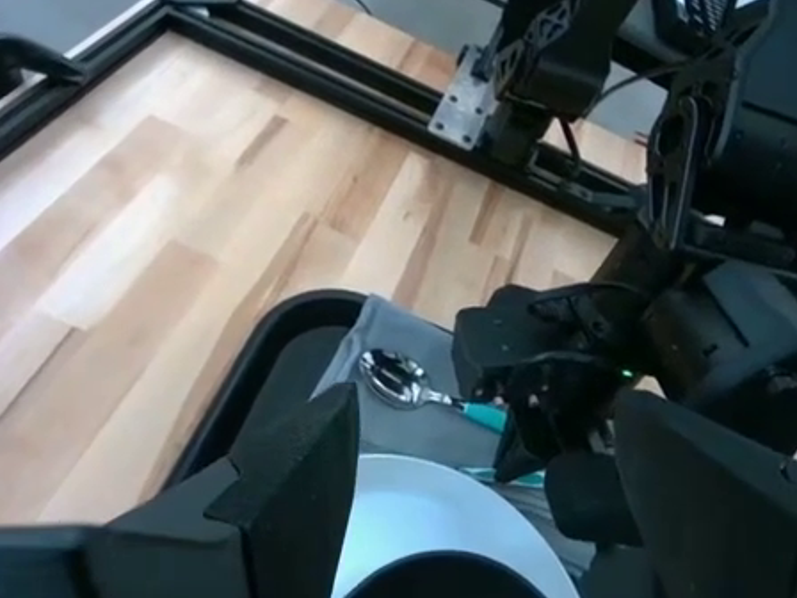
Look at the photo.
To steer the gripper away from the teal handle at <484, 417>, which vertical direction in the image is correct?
up

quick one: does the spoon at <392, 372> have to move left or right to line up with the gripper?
right

